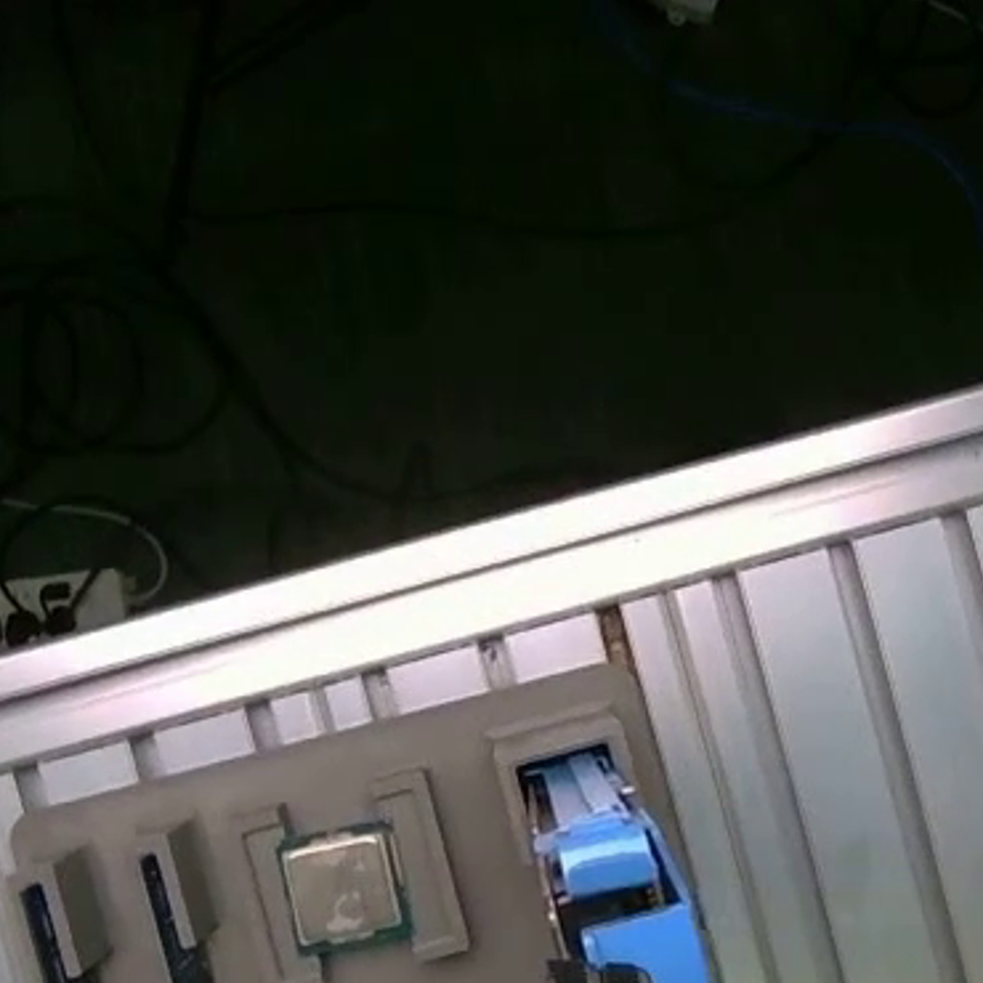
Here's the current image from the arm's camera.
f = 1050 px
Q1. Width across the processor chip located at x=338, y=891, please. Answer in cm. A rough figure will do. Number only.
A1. 3

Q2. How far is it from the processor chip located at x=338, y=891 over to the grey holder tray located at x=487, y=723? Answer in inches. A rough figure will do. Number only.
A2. 3

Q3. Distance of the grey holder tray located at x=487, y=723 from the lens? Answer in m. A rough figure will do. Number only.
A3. 0.34

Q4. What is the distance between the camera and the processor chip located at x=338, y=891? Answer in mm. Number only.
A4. 325

